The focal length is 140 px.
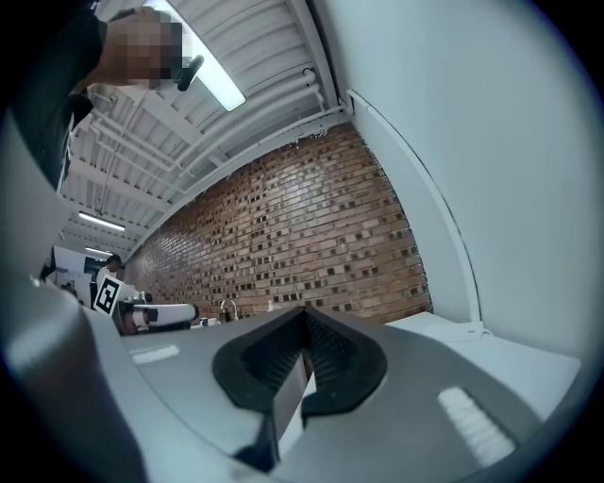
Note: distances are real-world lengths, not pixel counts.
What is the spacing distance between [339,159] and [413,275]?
101.7cm

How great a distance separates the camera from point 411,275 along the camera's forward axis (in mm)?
722

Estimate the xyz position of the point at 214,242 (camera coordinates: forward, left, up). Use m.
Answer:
(1.326, 0.947, -0.073)

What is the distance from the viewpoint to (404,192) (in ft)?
2.457

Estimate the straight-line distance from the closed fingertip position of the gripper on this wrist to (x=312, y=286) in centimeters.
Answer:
84.6

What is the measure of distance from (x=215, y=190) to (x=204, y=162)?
556mm

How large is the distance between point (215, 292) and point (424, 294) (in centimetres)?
163.6

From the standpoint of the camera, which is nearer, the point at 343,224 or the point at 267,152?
the point at 343,224

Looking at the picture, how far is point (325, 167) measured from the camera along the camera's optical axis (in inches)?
44.01

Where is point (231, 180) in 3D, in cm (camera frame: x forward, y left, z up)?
(150.5, 87.8, 64.8)

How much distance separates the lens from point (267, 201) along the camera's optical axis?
1.219m

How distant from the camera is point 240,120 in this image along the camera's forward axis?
1.180m

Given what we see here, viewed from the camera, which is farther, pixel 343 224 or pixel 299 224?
pixel 299 224

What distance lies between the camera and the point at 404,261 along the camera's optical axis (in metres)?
0.758

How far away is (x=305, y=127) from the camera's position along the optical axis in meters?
1.354

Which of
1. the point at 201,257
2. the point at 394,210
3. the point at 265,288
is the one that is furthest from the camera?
the point at 201,257

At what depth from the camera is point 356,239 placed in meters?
0.892

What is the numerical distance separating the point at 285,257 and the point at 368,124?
1.162 m

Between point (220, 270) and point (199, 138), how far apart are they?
1426 mm

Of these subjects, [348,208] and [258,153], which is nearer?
[348,208]

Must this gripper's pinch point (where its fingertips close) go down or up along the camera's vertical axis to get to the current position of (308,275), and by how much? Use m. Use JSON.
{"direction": "down", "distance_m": 0.215}

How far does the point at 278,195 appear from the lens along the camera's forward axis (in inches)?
46.98

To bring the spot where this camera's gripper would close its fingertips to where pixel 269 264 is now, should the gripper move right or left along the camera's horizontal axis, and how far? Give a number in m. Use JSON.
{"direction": "left", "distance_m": 0.273}

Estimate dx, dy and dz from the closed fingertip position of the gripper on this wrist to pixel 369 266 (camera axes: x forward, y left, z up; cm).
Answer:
(71.6, -39.2, -13.5)

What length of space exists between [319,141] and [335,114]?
46.9 cm

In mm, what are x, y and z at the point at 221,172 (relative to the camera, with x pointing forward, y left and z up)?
(1541, 1061, 794)

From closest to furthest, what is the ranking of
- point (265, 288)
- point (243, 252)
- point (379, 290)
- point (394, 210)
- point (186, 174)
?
point (379, 290), point (394, 210), point (265, 288), point (243, 252), point (186, 174)
